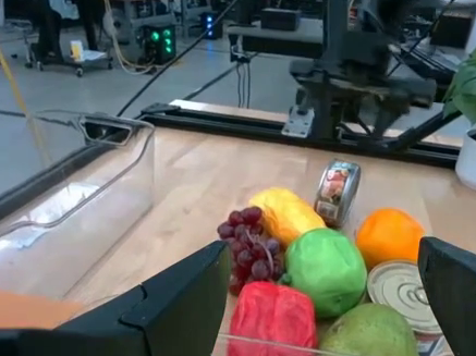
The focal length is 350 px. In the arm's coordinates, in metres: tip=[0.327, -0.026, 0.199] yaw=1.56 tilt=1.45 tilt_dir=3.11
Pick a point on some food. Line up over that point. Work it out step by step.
Food: at (322, 269)
Spot straight below the gripper: below the image
Offset right in the image ≈ 0.032 m
Offset up in the image ≈ 0.148 m
Image right, in the arm's axes = (cos(yaw), sin(yaw)) = (cos(1.56), sin(1.56)) = (0.011, 1.000)
Image up, in the arm's axes = (-sin(yaw), cos(yaw)) = (-1.000, 0.011)
Move = offset right × image right + offset up × image up = 0.032 × (0.011, 1.000) + 0.148 × (-1.000, 0.011) = (-0.148, 0.034) m
Target = tip + move = (0.327, -0.026) + (-0.148, 0.034) = (0.179, 0.008) m
Distance to move = √((-0.148)² + 0.034²) = 0.152 m
Already lined up (within 0.02 m)? 0.152 ≥ 0.02, so no
